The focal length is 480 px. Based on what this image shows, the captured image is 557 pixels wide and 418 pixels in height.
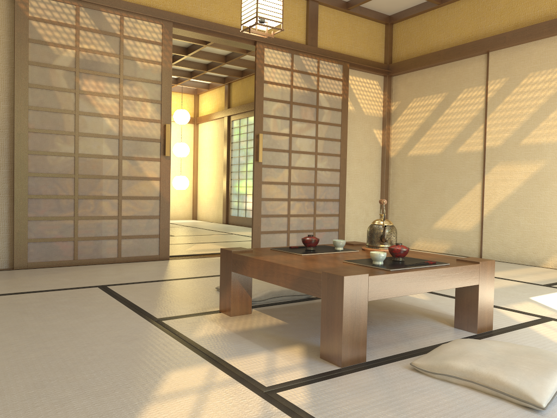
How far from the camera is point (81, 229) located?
4.18 m

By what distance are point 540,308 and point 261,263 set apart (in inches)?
70.1

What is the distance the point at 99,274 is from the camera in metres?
3.75

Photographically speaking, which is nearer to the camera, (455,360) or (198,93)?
(455,360)

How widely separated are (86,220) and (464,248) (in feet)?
13.1

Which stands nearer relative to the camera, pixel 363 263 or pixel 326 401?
pixel 326 401

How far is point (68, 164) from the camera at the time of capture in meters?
4.10

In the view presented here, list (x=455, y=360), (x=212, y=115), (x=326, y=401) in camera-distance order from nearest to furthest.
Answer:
(x=326, y=401) < (x=455, y=360) < (x=212, y=115)

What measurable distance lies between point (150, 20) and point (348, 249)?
3.04 metres

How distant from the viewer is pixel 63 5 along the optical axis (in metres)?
4.04

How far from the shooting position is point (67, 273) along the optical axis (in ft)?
12.3

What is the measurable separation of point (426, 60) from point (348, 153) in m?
1.43

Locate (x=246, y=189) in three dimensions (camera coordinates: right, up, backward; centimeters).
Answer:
(-63, 38, -944)

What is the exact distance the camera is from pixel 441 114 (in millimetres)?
5718

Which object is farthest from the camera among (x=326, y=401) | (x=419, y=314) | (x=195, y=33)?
(x=195, y=33)

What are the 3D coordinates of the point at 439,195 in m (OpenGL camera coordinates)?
(1.92, 0.16, -5.75)

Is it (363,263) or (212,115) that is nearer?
(363,263)

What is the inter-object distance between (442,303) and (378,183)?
3517 mm

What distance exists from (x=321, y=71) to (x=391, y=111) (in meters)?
1.26

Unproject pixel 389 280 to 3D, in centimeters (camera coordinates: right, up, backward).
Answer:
(45, -29, -196)

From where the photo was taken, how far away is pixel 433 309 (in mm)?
2813

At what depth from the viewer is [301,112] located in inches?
216

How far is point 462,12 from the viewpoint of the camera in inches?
215
